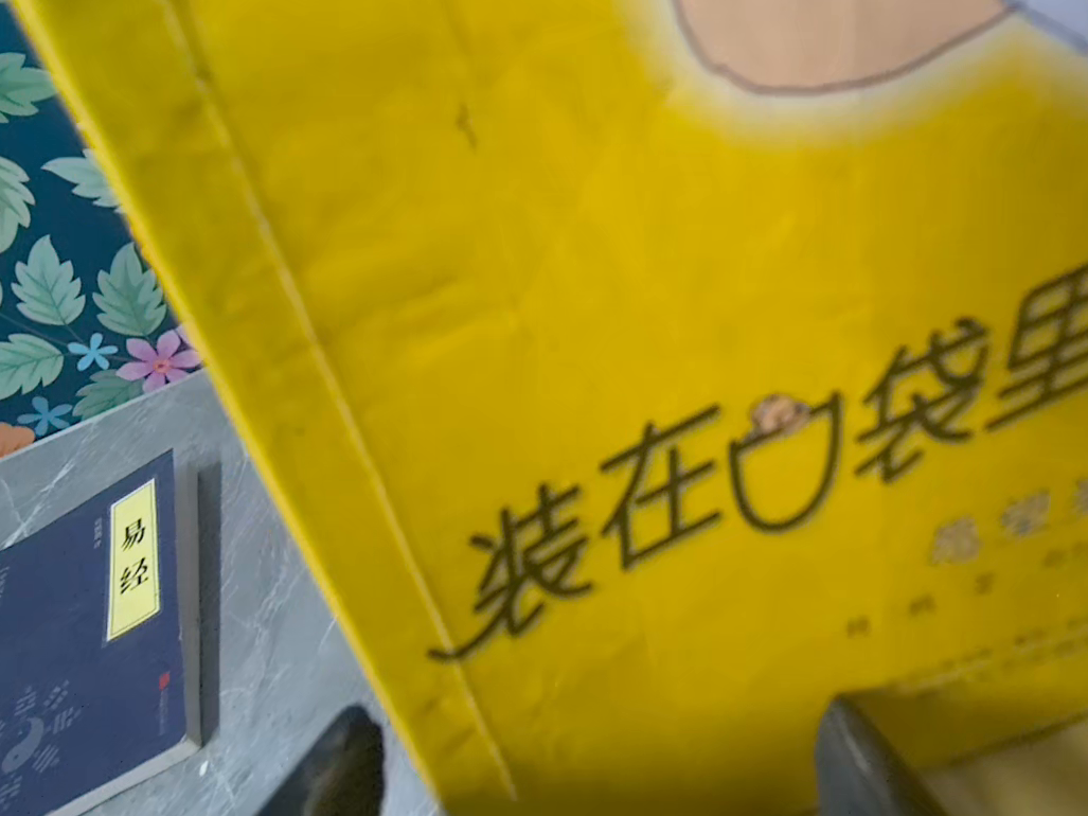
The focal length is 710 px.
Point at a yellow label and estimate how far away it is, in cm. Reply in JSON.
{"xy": [136, 539], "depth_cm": 42.5}
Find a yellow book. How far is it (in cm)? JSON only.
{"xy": [835, 169], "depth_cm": 6.5}
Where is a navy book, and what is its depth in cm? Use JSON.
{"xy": [72, 711], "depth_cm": 36.0}
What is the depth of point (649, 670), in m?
0.087
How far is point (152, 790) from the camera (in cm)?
33.6
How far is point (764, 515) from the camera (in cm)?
8.1
